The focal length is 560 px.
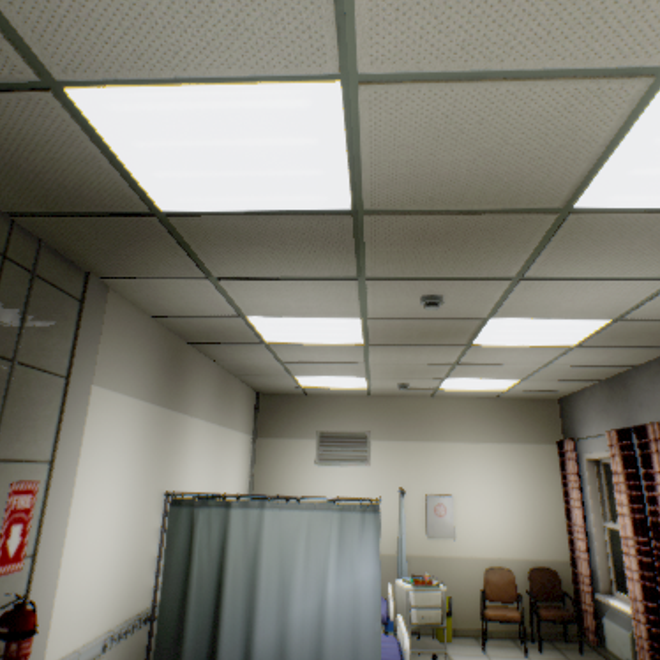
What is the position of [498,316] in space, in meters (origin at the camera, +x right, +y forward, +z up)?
(1.34, 4.51, 0.13)

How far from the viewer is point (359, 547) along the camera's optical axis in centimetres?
487

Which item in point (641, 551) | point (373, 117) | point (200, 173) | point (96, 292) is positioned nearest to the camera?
point (373, 117)

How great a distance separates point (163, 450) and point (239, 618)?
1.49m

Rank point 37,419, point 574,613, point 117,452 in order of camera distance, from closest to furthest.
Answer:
1. point 37,419
2. point 117,452
3. point 574,613

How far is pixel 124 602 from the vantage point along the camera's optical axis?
458cm

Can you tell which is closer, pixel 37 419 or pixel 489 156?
pixel 489 156

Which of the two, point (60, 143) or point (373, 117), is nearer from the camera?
point (373, 117)

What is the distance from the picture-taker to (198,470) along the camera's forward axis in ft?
20.8

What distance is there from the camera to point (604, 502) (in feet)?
25.9

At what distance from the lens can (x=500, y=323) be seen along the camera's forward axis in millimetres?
4723

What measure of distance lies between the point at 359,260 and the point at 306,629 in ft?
10.2

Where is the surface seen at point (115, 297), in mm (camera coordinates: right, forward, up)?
(-1565, 4141, 261)

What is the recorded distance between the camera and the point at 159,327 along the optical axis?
16.5 feet

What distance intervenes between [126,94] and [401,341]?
396cm

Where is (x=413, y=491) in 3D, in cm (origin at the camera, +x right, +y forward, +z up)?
(129, 903, -240)

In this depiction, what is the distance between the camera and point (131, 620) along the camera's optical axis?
463cm

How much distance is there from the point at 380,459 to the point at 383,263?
6.25 meters

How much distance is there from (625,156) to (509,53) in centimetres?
84

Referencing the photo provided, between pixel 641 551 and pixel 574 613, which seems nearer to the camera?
pixel 641 551

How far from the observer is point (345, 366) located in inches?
269

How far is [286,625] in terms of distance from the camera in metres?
4.78

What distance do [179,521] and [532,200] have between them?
3.97 m
